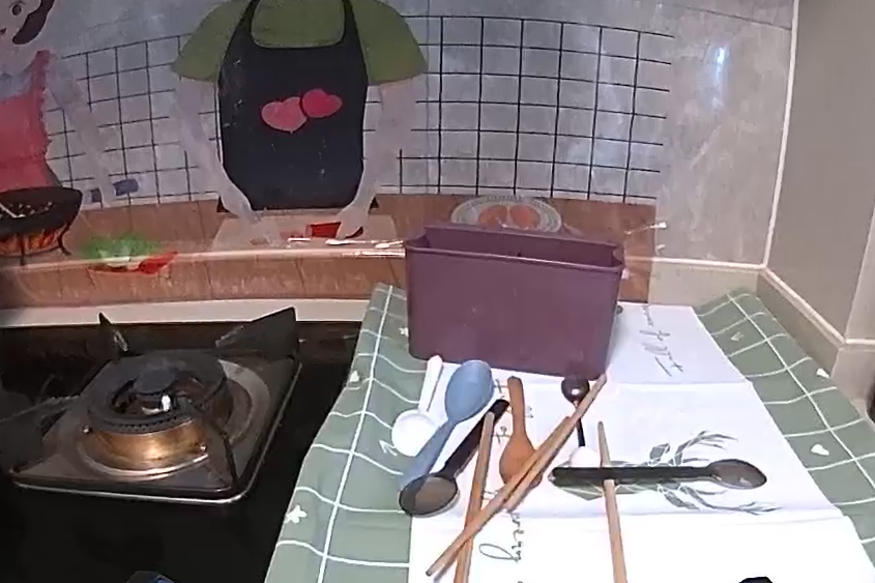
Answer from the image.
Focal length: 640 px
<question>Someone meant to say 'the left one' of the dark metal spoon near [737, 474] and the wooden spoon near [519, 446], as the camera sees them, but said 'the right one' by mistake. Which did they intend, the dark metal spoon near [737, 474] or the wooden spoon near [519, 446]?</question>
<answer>The wooden spoon.</answer>
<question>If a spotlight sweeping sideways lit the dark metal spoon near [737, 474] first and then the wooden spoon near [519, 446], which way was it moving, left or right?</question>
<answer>Left.</answer>
